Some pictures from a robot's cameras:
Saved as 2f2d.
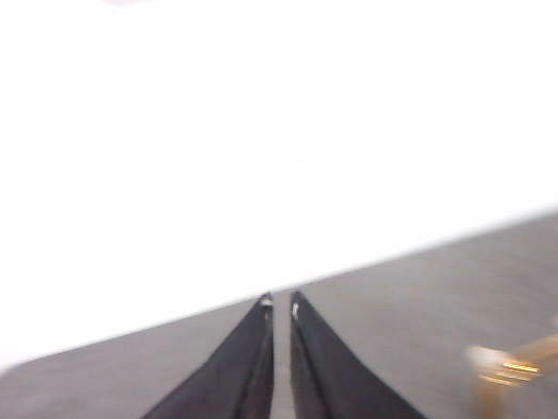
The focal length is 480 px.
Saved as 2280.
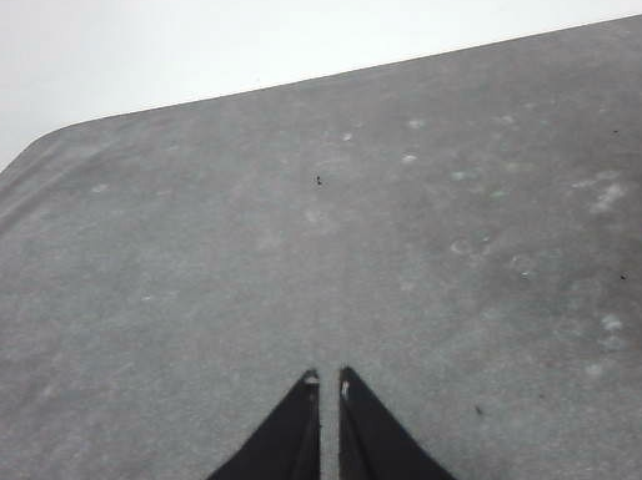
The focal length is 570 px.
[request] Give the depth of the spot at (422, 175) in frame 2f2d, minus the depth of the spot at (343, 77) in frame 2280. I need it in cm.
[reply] 11.3 cm
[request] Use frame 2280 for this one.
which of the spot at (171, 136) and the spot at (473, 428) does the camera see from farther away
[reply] the spot at (171, 136)
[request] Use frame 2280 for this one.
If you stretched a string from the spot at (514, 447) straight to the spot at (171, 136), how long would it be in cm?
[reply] 51.1 cm
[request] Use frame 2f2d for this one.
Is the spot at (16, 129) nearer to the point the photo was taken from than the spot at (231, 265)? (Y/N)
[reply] Y
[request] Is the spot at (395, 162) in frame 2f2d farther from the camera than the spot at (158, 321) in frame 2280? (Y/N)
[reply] Y
